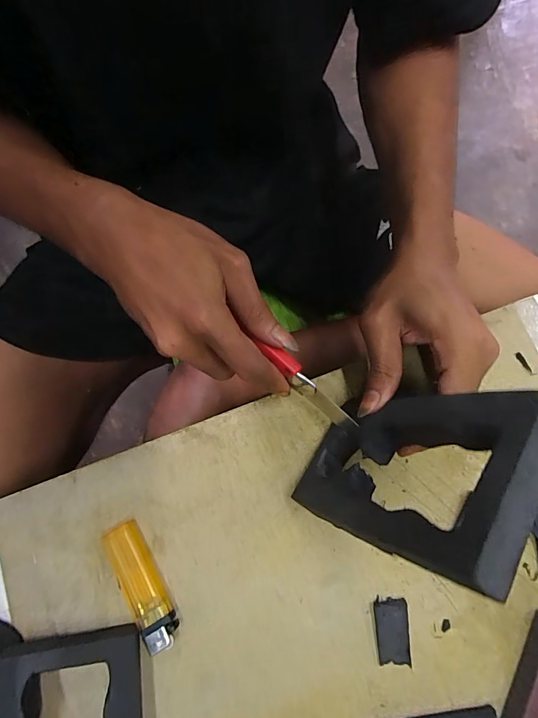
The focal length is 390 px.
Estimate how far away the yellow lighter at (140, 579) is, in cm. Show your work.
Opposite edges: (115, 525), (170, 647)
Physical size ~ 8.9 cm
Size in the image = sqrt((170 - 115)**2 + (647 - 525)**2) = 134 px
Depth = focal length * physical size / size in the image = 390 * 8.9 / 134 = 25.9 cm
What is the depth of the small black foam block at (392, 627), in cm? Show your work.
Opposite edges: (389, 597), (395, 665)
Physical size ~ 4.5 cm
Size in the image = sqrt((395 - 389)**2 + (665 - 597)**2) = 68 px
Depth = focal length * physical size / size in the image = 390 * 4.5 / 68 = 25.8 cm
